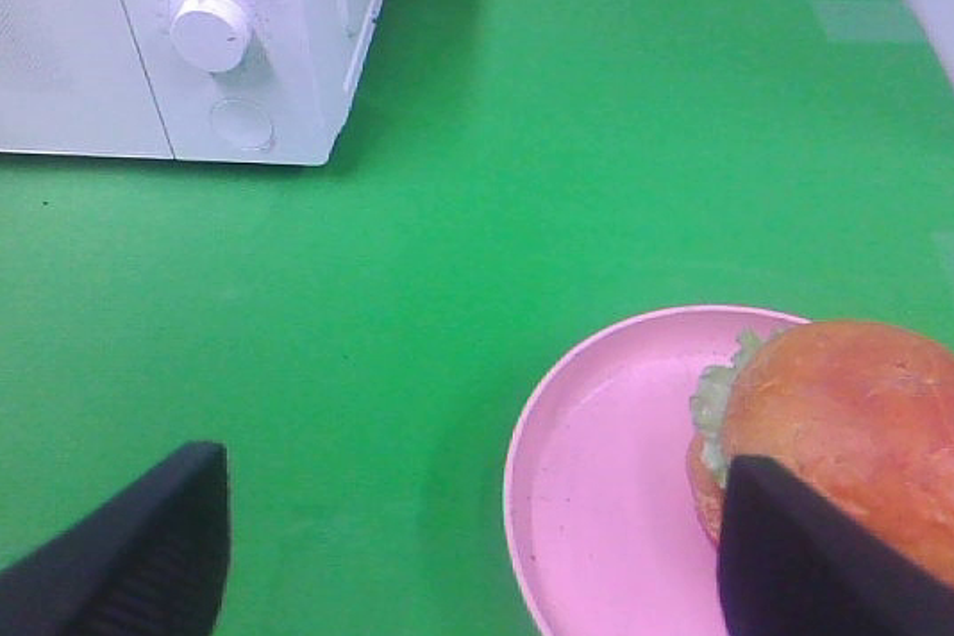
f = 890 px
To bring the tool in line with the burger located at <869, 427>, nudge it right.
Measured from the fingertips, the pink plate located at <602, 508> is 273 mm away.
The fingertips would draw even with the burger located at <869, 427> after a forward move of 155 mm.
